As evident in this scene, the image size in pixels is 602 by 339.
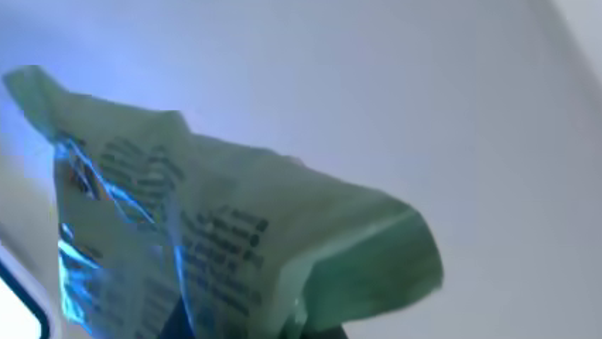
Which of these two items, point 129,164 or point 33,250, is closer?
point 129,164

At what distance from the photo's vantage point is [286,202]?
0.073 meters

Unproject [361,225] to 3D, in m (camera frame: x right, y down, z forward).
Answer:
(0.009, 0.008, 0.071)

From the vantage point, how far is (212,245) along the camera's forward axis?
0.073m

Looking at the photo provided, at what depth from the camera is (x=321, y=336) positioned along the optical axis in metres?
0.070

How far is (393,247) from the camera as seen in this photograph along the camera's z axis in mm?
75

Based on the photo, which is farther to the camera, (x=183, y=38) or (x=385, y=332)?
(x=385, y=332)

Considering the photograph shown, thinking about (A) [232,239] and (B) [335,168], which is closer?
(A) [232,239]

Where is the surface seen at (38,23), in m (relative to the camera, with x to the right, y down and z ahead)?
(-0.125, -0.070, 0.201)

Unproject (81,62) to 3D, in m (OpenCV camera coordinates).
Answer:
(-0.108, -0.052, 0.211)

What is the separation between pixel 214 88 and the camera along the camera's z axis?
219mm

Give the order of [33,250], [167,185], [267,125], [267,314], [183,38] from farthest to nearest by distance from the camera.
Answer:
[33,250] > [267,125] > [183,38] > [167,185] > [267,314]

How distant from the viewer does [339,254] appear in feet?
0.233

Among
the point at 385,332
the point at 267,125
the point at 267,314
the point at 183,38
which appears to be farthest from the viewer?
the point at 385,332

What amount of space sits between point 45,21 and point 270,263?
196mm

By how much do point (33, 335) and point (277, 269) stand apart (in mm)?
228

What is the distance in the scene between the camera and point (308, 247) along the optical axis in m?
0.068

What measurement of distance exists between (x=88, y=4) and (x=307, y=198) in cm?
17.7

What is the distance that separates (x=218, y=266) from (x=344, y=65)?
164 millimetres

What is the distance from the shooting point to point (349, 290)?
2.94 inches

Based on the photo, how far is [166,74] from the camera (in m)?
0.214

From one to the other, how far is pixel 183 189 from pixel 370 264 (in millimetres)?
35

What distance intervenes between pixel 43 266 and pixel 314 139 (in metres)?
0.178
